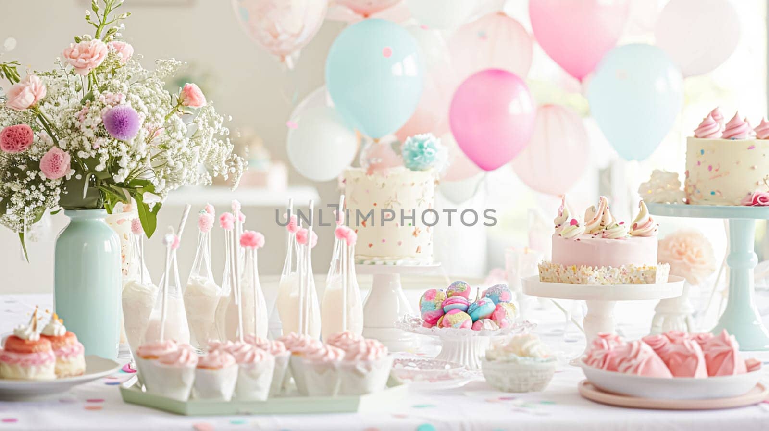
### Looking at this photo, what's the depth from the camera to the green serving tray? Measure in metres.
1.71m.

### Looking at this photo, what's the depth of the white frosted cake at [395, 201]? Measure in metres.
2.27m.

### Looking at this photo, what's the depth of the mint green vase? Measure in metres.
1.98m.

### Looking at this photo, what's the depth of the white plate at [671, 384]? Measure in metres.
1.73m.

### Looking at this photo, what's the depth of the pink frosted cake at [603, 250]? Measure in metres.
2.05m.

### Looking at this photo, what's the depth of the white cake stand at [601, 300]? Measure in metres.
2.01m.

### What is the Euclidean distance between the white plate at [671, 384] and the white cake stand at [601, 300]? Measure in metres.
0.30m.

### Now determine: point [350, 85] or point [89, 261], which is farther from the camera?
Point [350, 85].

